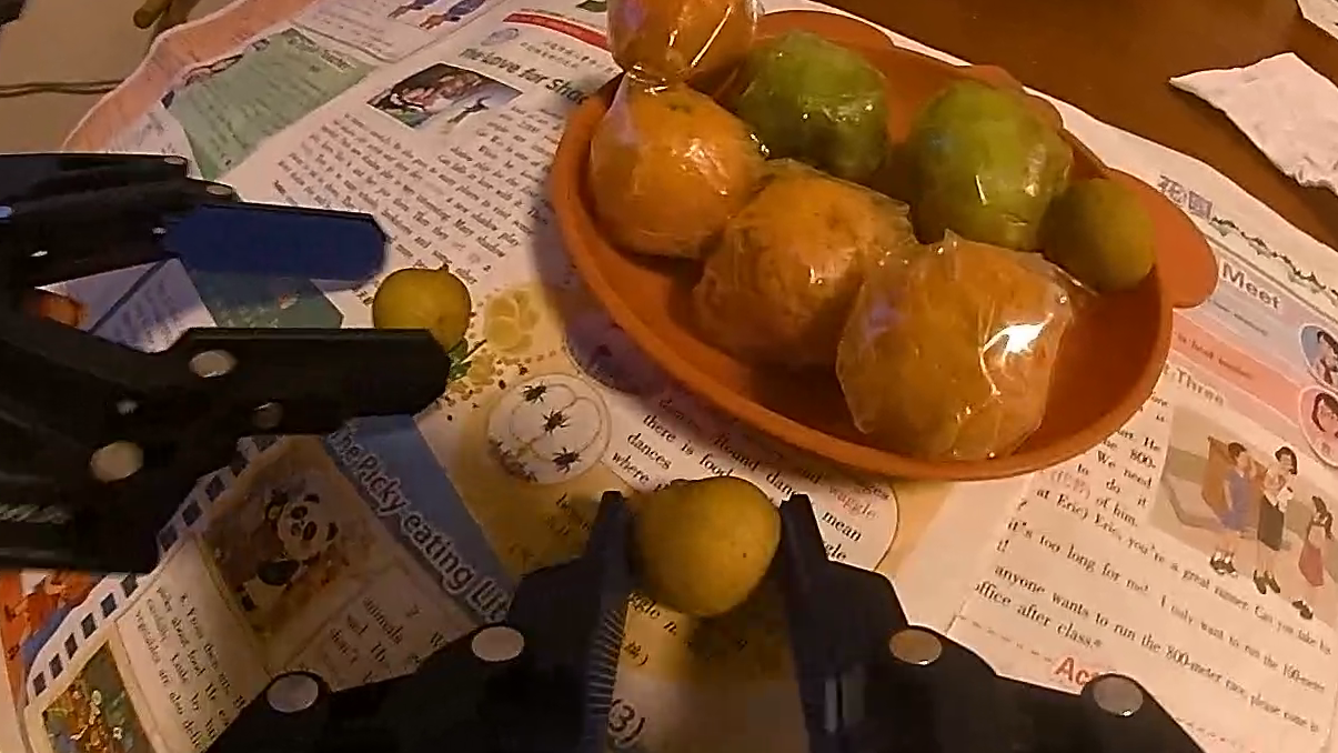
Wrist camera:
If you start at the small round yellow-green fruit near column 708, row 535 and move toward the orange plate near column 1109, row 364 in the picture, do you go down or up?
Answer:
up
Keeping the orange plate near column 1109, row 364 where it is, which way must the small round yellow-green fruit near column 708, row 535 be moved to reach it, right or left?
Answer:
right
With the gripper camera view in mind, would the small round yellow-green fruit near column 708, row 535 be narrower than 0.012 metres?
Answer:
No.
